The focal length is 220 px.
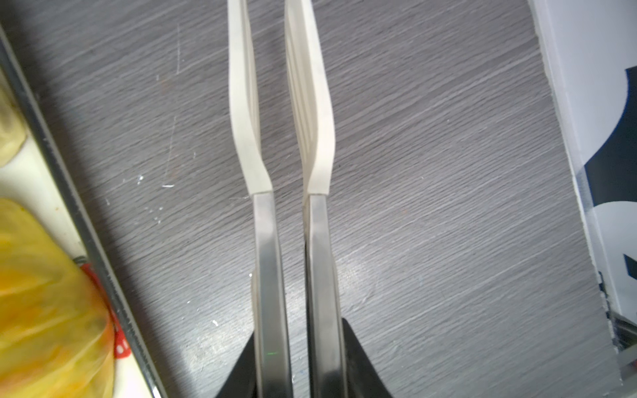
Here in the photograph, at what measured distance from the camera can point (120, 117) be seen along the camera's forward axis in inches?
5.65

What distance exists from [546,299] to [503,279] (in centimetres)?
4.4

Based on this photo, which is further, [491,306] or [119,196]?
[491,306]

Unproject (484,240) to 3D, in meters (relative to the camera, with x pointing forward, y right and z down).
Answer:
(0.175, 0.140, 0.030)

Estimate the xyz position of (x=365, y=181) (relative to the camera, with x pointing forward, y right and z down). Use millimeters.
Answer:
(162, 42, -13)

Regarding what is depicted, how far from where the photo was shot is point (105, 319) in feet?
0.467

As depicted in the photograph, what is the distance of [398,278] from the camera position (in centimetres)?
17.3

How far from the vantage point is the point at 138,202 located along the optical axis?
151 millimetres

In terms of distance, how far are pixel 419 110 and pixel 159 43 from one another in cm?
17.7

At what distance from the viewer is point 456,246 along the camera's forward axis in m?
0.174

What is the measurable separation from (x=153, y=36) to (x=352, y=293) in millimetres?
211

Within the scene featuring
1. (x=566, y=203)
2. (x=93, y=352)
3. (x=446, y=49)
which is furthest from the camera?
(x=566, y=203)

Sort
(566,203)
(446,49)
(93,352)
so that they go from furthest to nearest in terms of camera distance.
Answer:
(566,203) > (446,49) > (93,352)

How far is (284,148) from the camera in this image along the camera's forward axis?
15.4cm

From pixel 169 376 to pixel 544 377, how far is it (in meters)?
0.314

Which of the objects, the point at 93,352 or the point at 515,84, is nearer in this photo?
the point at 93,352

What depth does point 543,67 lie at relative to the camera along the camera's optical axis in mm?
162

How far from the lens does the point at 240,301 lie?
0.165 m

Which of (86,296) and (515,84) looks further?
(515,84)

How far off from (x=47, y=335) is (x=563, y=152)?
357 mm

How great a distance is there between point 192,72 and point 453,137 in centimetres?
18.5

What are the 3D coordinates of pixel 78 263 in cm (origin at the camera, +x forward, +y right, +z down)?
(14.7, -15.1, 3.9)

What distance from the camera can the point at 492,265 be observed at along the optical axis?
0.178 m
